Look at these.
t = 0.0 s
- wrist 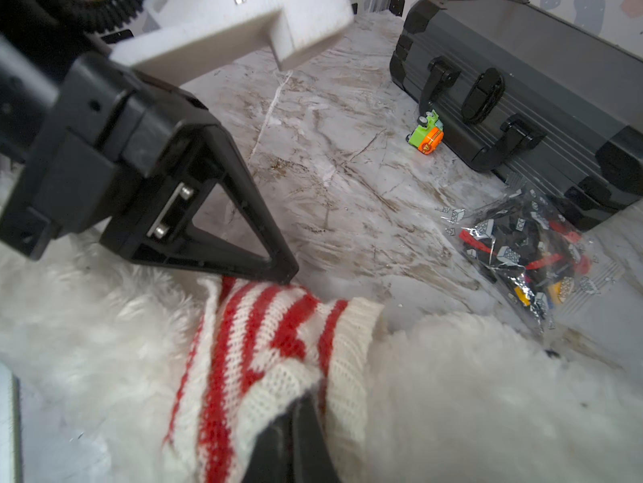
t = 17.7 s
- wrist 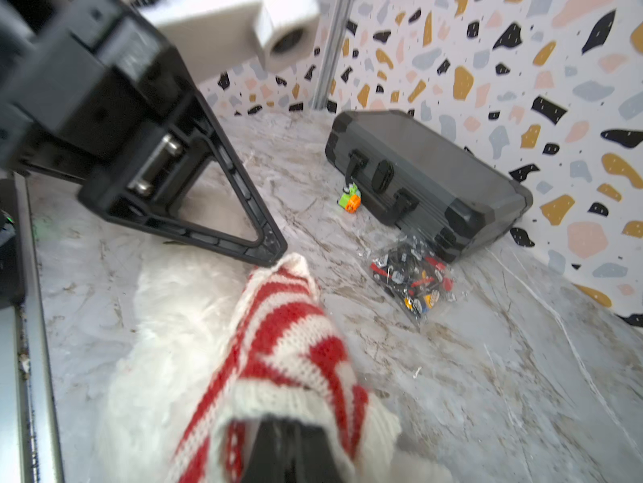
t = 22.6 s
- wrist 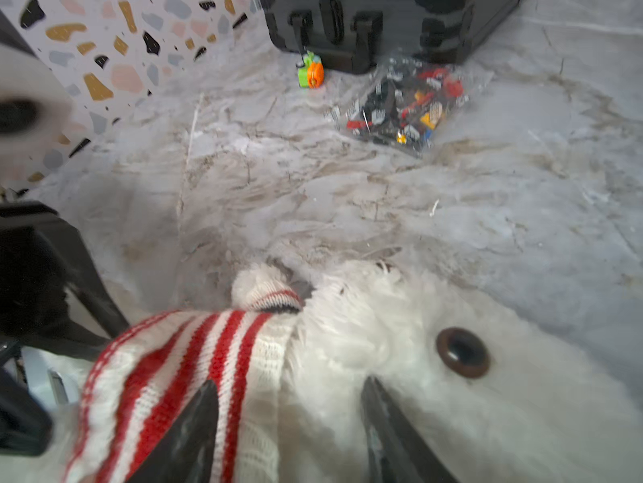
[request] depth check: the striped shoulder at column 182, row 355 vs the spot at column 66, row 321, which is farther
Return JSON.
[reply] {"estimate": "spot at column 66, row 321"}
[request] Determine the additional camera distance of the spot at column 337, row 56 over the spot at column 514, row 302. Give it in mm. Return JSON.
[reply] {"estimate_mm": 192}
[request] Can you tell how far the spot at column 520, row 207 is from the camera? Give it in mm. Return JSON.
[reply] {"estimate_mm": 234}
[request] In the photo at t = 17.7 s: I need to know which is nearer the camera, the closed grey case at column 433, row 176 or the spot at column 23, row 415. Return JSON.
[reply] {"estimate": "spot at column 23, row 415"}
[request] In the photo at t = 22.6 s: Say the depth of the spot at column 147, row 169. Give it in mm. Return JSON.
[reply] {"estimate_mm": 387}
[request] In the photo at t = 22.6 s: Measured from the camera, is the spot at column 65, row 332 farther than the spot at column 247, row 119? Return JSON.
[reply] {"estimate": false}
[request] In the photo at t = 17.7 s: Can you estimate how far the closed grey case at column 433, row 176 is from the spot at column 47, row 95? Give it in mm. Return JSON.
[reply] {"estimate_mm": 454}
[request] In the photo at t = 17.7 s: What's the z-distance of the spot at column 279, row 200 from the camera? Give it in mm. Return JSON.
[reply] {"estimate_mm": 460}
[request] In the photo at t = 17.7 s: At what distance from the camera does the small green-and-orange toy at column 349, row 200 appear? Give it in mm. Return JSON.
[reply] {"estimate_mm": 480}
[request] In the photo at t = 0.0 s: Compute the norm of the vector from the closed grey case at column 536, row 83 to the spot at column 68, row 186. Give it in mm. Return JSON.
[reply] {"estimate_mm": 393}
